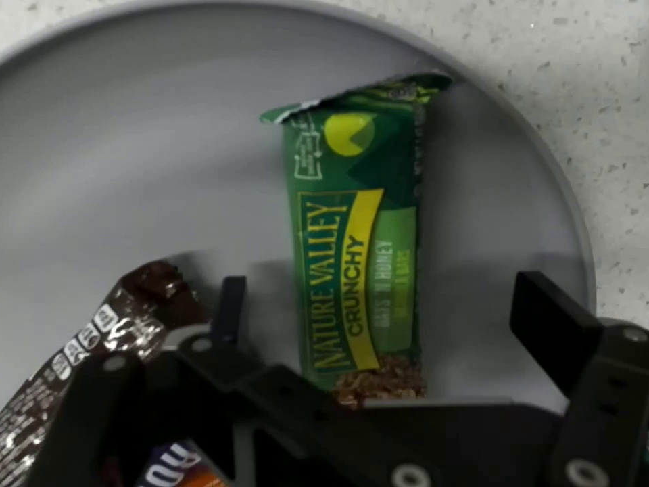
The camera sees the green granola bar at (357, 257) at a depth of 15.3 cm.
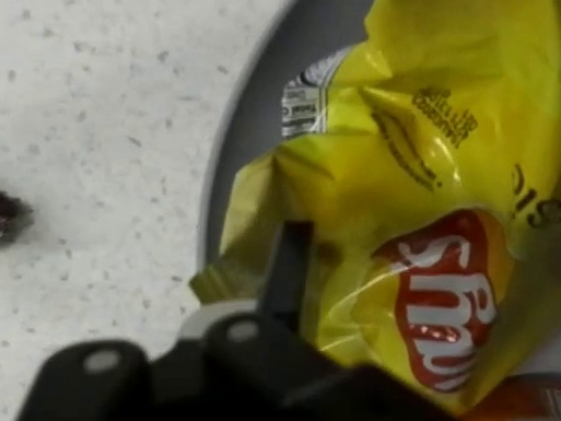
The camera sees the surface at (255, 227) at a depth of 16.7 cm.
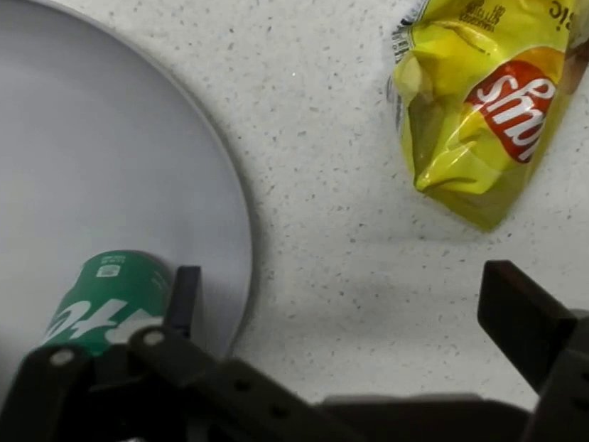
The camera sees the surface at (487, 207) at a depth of 27.9 cm.
